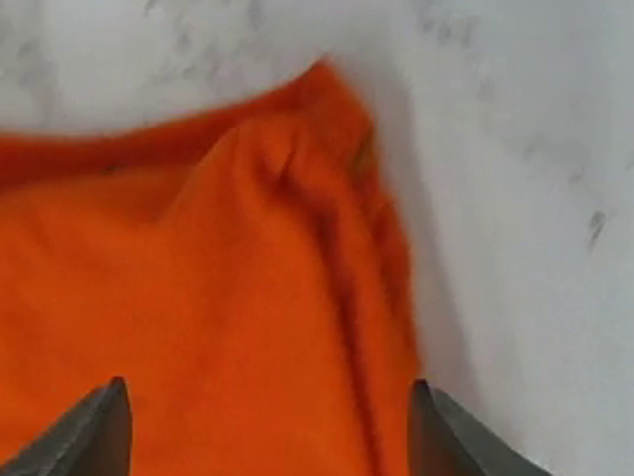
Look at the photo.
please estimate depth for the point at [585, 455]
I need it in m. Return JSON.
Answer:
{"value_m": 0.267}
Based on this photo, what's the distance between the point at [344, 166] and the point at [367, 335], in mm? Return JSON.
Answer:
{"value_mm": 45}
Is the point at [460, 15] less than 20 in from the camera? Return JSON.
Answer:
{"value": true}
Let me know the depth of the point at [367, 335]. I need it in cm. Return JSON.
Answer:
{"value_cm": 24.6}
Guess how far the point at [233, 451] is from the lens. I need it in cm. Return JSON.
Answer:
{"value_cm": 26.4}
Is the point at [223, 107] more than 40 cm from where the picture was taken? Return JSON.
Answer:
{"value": false}
